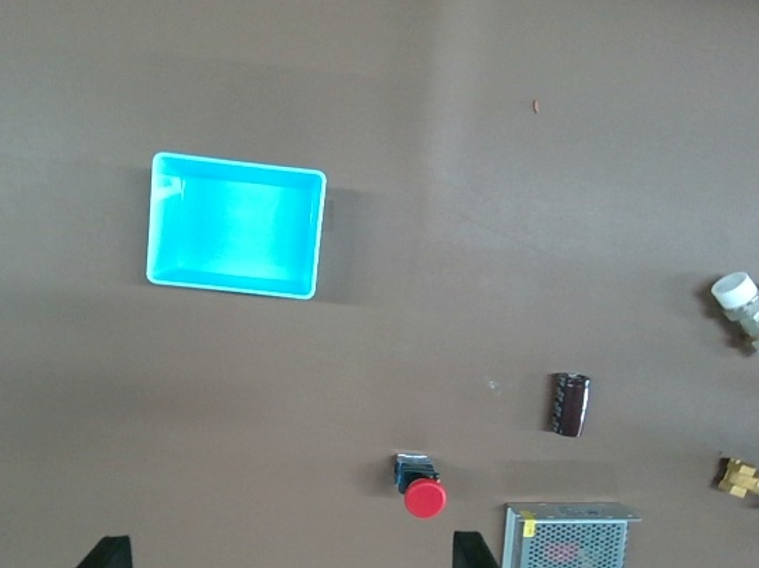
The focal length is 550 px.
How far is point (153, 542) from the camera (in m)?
0.57
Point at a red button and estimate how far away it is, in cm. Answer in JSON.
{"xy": [427, 497], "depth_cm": 50.1}
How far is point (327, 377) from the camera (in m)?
0.55
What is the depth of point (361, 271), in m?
0.54
